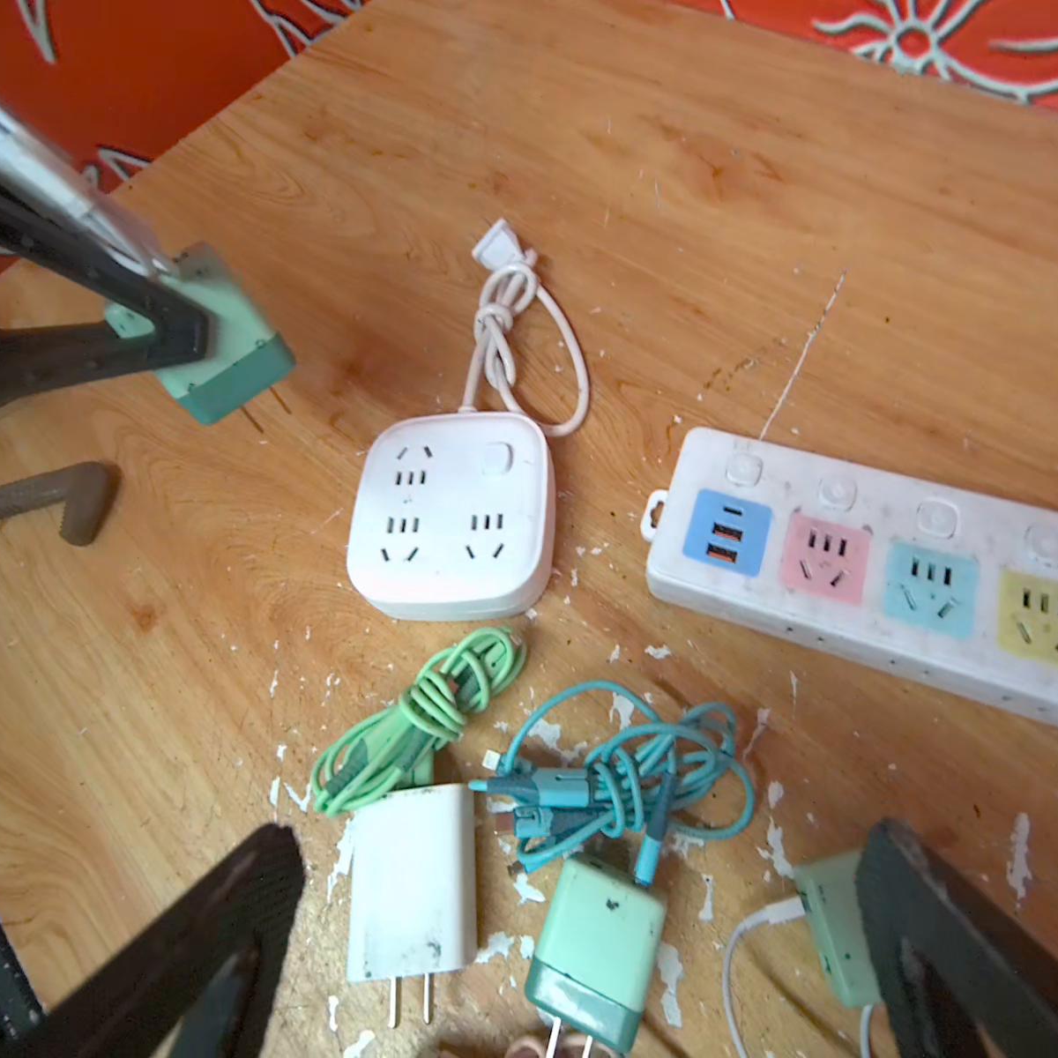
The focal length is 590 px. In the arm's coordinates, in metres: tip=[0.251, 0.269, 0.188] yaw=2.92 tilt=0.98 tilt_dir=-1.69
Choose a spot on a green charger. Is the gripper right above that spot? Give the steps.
Green charger: pixel (599, 935)
Going straight down, the gripper lands at: (633, 857)
Error right in the picture ≈ -0.011 m
Error up in the picture ≈ -0.022 m
Picture right, in the arm's axes = (cos(yaw), sin(yaw)) = (cos(2.92), sin(2.92)) = (-0.976, 0.220)
Picture up, in the arm's axes = (-sin(yaw), cos(yaw)) = (-0.220, -0.976)
Move = error right × picture right + error up × picture up = -0.011 × (-0.976, 0.220) + (-0.022) × (-0.220, -0.976) = (0.016, 0.019) m
Goal = tip + move = (0.251, 0.269) + (0.016, 0.019) = (0.267, 0.288) m
Length of the move = √(0.016² + 0.019²) = 0.025 m
Lined up (within 0.02 m)? 0.025 ≥ 0.02, so no
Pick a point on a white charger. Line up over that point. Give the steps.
White charger: pixel (411, 879)
Going straight down, the gripper lands at: (633, 857)
Error right in the picture ≈ -0.084 m
Error up in the picture ≈ -0.006 m
Picture right, in the arm's axes = (cos(yaw), sin(yaw)) = (cos(2.92), sin(2.92)) = (-0.976, 0.220)
Picture up, in the arm's axes = (-sin(yaw), cos(yaw)) = (-0.220, -0.976)
Move = error right × picture right + error up × picture up = -0.084 × (-0.976, 0.220) + (-0.006) × (-0.220, -0.976) = (0.083, -0.013) m
Goal = tip + move = (0.251, 0.269) + (0.083, -0.013) = (0.334, 0.256) m
Length of the move = √(0.083² + (-0.013)²) = 0.084 m
Already lined up (within 0.02 m)? 0.084 ≥ 0.02, so no
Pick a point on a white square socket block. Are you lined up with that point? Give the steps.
White square socket block: pixel (452, 514)
Going straight down, the gripper lands at: (633, 857)
Error right in the picture ≈ -0.078 m
Error up in the picture ≈ 0.138 m
Picture right, in the arm's axes = (cos(yaw), sin(yaw)) = (cos(2.92), sin(2.92)) = (-0.976, 0.220)
Picture up, in the arm's axes = (-sin(yaw), cos(yaw)) = (-0.220, -0.976)
Move = error right × picture right + error up × picture up = -0.078 × (-0.976, 0.220) + 0.138 × (-0.220, -0.976) = (0.046, -0.152) m
Goal = tip + move = (0.251, 0.269) + (0.046, -0.152) = (0.297, 0.117) m
Length of the move = √(0.046² + (-0.152)²) = 0.159 m
Lined up (within 0.02 m)? 0.159 ≥ 0.02, so no
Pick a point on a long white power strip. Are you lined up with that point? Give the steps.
Long white power strip: pixel (1036, 596)
Going straight down, the gripper lands at: (633, 857)
Error right in the picture ≈ 0.169 m
Error up in the picture ≈ 0.086 m
Picture right, in the arm's axes = (cos(yaw), sin(yaw)) = (cos(2.92), sin(2.92)) = (-0.976, 0.220)
Picture up, in the arm's axes = (-sin(yaw), cos(yaw)) = (-0.220, -0.976)
Move = error right × picture right + error up × picture up = 0.169 × (-0.976, 0.220) + 0.086 × (-0.220, -0.976) = (-0.184, -0.047) m
Goal = tip + move = (0.251, 0.269) + (-0.184, -0.047) = (0.067, 0.222) m
Length of the move = √((-0.184)² + (-0.047)²) = 0.190 m
Lined up (within 0.02 m)? 0.190 ≥ 0.02, so no
